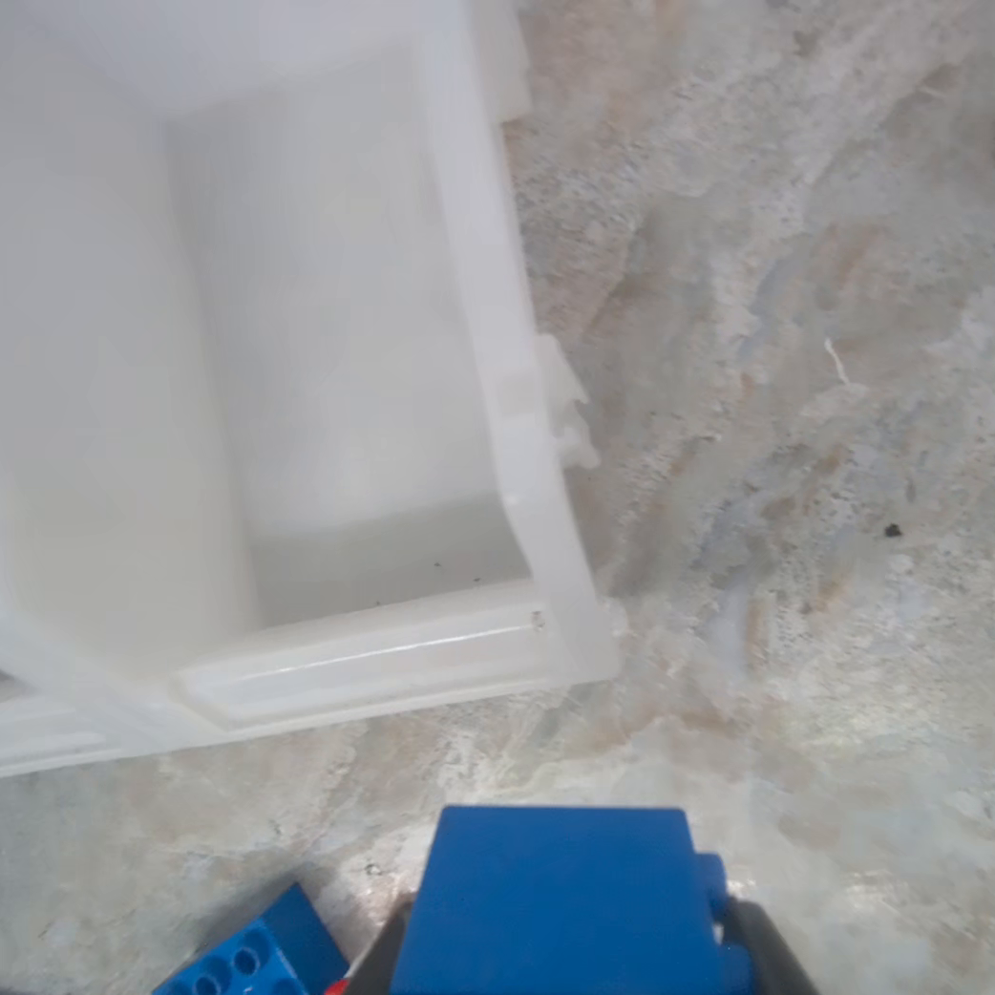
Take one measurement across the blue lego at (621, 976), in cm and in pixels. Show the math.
True size: about 4.2 cm
Endpoints: (393, 976), (751, 976)
Size in the image = 751 - 393 = 358 px
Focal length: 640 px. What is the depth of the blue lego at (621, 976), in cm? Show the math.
Depth = focal length * true size / size in the image = 640 * 4.2 / 358 = 7.5 cm
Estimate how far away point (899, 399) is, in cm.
16.9
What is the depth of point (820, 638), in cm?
17.6
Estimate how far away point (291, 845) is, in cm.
20.9
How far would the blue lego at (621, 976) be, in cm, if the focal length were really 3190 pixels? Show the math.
Depth = focal length * true size / size in the image = 3190 * 4.2 / 358 = 37.4 cm
